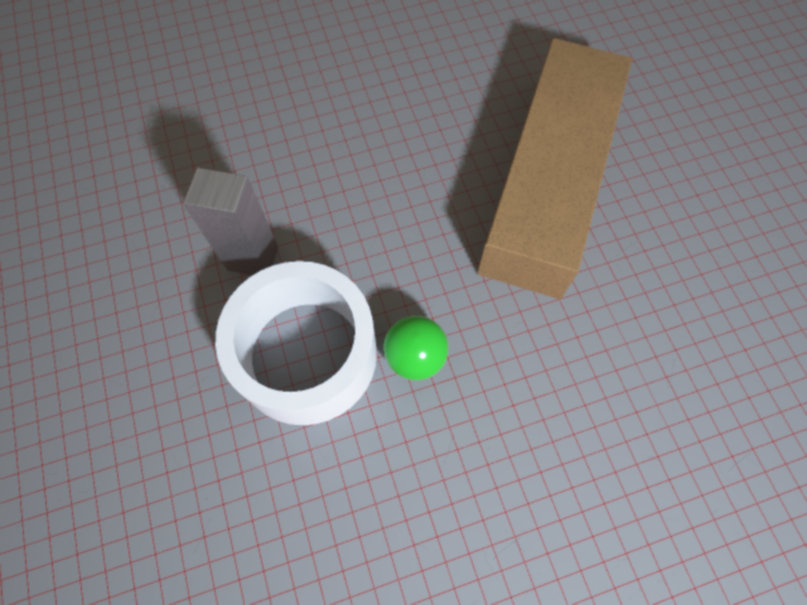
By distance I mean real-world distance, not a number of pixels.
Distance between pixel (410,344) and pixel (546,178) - 15.2 cm
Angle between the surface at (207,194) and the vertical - 90 deg
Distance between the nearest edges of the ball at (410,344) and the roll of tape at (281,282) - 0.6 cm
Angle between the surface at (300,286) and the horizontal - 90 deg
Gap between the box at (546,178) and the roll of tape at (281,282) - 8.8 cm
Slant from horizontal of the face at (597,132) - 0 deg
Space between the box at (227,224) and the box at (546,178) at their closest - 15.0 cm
